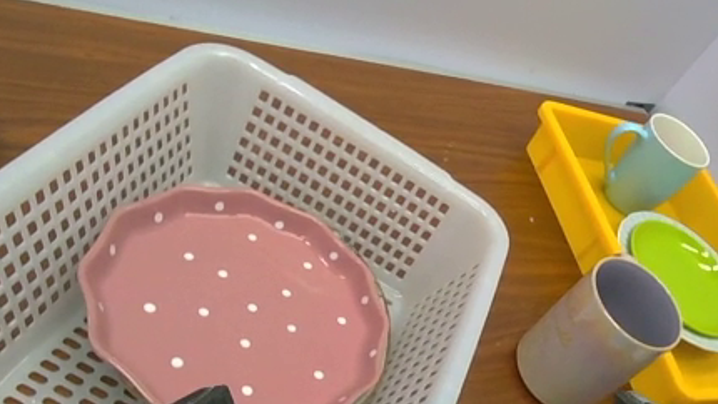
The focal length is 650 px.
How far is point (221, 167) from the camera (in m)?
0.506
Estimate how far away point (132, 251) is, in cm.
41.3
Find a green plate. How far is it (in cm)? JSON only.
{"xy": [680, 257], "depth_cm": 72.6}
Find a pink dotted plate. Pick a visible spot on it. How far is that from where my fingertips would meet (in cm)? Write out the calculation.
Where the fingertips would meet: pixel (418, 403), depth ≈ 14.8 cm
Pink dotted plate: pixel (216, 286), depth ≈ 42.9 cm
Forward = object depth - fingertip depth = 42.9 - 14.8 = 28.1 cm
Right of the fingertips ≈ -15.0 cm
Down from the fingertips ≈ -3.1 cm
Total distance = √(forward² + right² + down²) = √(28.1² + (-15.0)² + (-3.1)²) = 32.0 cm
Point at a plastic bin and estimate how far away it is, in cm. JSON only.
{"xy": [12, 391], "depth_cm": 36.2}
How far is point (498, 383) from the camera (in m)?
0.542
